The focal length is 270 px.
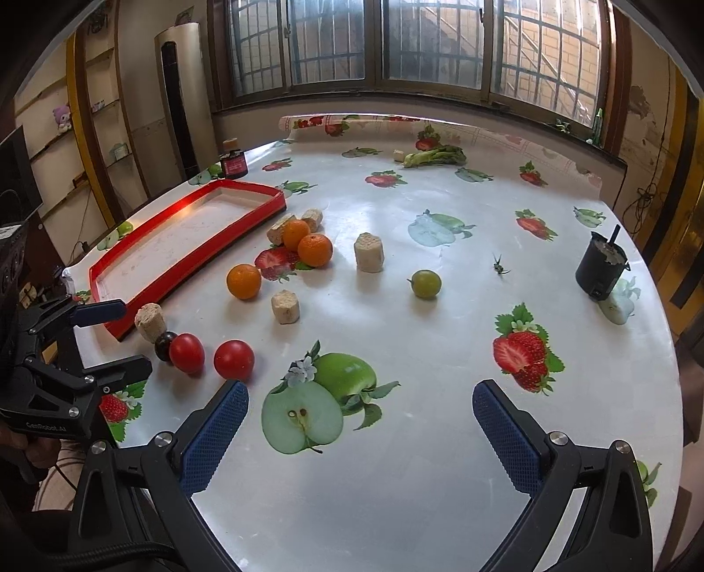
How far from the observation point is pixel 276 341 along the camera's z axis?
0.720 feet

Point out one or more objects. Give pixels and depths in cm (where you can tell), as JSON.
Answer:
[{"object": "tomatoes", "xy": [233, 360], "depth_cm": 18.0}, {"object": "small dark jar", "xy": [233, 163], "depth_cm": 48.2}, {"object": "black cup", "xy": [602, 266]}]

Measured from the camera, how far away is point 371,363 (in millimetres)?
204

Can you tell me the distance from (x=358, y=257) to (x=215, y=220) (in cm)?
25.8

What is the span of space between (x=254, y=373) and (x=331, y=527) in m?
0.130

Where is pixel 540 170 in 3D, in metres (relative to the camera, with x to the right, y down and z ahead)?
(0.439, -0.322, 0.488)

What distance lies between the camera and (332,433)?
168 millimetres

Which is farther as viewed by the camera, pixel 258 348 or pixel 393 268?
pixel 393 268

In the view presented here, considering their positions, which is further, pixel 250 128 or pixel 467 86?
pixel 250 128

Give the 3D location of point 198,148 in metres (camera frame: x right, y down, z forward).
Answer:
(-1.213, -1.162, 1.532)

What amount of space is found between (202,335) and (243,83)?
2.367m

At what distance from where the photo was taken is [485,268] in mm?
274

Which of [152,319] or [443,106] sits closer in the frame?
[152,319]

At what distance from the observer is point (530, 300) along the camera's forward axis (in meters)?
0.241

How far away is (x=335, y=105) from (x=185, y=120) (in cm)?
111.4

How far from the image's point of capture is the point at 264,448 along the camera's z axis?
0.520 feet

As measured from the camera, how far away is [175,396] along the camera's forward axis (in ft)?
0.591

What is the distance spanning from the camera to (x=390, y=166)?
48.7cm
